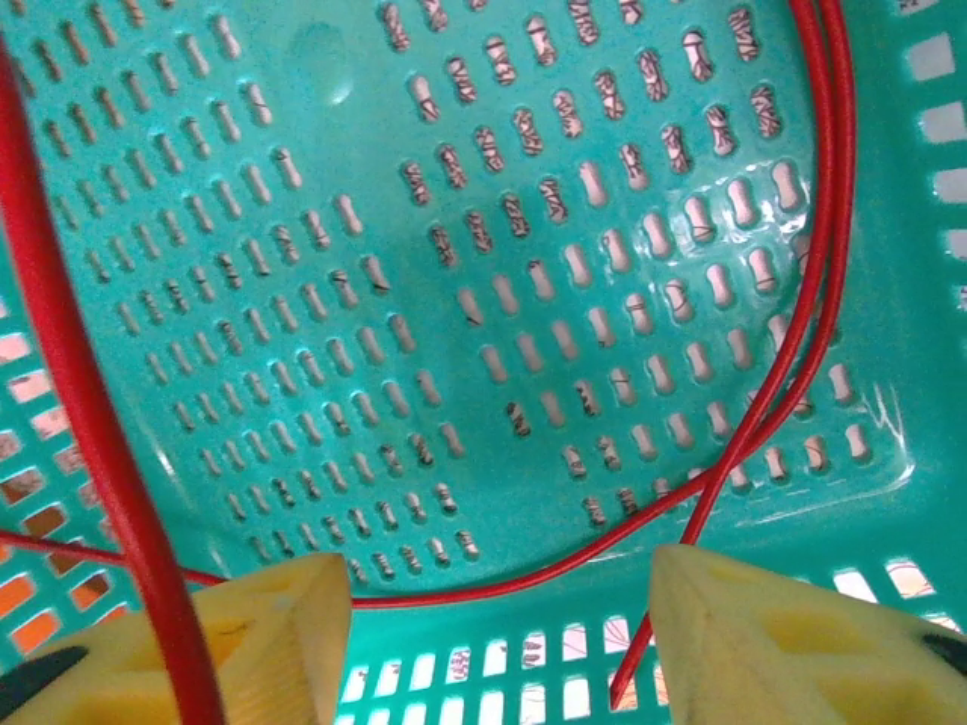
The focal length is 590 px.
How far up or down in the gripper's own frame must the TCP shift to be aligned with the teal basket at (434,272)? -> 3.1 cm up
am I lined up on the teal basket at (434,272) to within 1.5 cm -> No
